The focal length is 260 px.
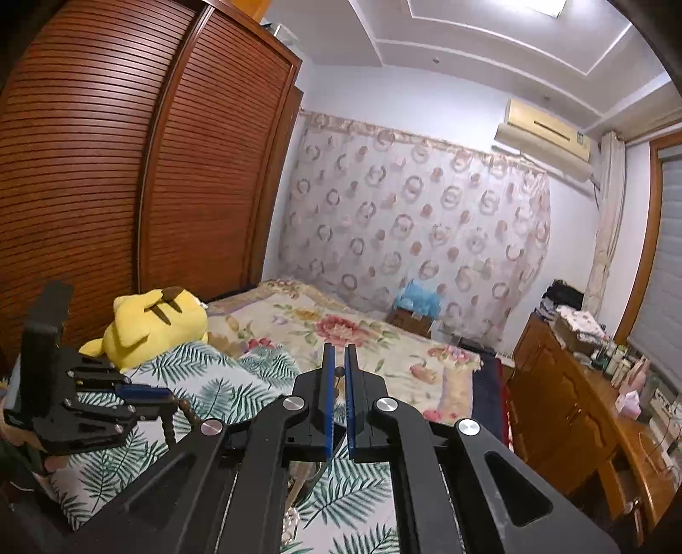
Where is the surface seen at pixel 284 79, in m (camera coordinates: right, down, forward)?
(-0.310, -1.145, 1.084)

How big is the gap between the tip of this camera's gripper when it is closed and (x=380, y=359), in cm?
112.2

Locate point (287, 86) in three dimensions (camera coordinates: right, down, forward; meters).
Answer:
(-0.299, -1.127, 1.133)

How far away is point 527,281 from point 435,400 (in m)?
1.453

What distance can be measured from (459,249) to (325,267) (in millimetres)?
1169

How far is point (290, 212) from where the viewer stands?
7.702ft

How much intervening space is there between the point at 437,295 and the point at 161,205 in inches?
77.59

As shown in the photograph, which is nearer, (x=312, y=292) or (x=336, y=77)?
(x=312, y=292)

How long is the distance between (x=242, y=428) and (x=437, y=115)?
236.0 centimetres

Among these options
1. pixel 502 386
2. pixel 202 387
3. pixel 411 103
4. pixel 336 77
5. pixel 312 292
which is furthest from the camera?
pixel 336 77

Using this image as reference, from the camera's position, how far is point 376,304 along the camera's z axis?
2266 millimetres

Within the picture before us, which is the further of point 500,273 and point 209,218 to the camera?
point 500,273

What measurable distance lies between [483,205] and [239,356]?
1945 mm

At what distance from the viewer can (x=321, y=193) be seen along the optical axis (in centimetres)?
220.5

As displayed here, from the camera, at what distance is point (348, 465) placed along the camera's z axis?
1.171 feet

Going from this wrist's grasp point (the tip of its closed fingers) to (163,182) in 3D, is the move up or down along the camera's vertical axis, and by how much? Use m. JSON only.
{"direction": "up", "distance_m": 0.437}

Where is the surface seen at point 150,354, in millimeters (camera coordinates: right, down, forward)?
(-564, 198, 613)

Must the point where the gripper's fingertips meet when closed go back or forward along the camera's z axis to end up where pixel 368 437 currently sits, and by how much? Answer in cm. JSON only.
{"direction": "back", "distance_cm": 6.0}

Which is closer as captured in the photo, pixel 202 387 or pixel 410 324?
pixel 202 387

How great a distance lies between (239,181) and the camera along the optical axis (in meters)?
1.180

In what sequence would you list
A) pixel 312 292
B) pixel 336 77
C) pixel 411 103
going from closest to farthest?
pixel 312 292, pixel 411 103, pixel 336 77

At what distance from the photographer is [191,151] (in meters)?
0.834

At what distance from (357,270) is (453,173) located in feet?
3.788

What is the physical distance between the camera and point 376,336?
137.3 cm

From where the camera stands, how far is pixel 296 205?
90.96 inches

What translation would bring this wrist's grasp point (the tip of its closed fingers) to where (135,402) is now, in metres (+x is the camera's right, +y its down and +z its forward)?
(-0.178, 0.063, 0.029)

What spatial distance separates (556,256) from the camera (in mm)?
1596
